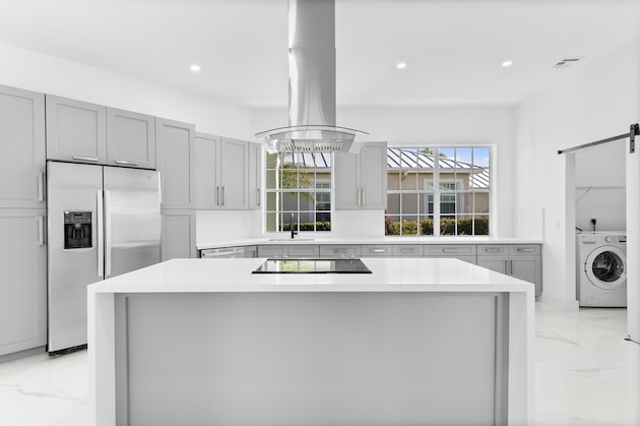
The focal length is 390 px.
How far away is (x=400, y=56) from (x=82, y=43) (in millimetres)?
3007

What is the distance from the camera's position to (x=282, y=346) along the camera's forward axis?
215 cm

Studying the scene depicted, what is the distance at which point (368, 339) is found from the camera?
2156 millimetres

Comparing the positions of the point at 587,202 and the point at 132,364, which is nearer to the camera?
the point at 132,364

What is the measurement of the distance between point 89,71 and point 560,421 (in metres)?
5.05

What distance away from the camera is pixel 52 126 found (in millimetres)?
3411

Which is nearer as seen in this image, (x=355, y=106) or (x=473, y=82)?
(x=473, y=82)

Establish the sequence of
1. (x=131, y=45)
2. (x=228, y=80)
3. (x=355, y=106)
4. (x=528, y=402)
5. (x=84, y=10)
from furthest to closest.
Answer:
(x=355, y=106) > (x=228, y=80) > (x=131, y=45) > (x=84, y=10) > (x=528, y=402)

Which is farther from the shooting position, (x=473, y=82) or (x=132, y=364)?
(x=473, y=82)

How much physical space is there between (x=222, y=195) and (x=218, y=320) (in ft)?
10.3

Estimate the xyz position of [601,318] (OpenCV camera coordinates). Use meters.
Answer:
(3.17, 1.19, 4.40)

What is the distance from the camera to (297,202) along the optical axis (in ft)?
19.5

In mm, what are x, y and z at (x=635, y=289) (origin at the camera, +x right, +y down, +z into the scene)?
(2904, 702, 3606)

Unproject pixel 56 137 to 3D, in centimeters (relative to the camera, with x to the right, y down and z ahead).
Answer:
(-232, -66, 343)

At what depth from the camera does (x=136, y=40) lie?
11.6ft

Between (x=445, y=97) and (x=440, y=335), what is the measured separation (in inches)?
155

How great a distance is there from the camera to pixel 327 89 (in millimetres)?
2538

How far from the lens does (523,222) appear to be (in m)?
5.52

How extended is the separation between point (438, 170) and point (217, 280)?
4656mm

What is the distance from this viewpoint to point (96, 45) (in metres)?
3.64

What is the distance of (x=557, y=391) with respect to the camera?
2.64 m

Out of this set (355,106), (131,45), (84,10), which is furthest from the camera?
(355,106)

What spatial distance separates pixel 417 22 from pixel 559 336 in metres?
3.21
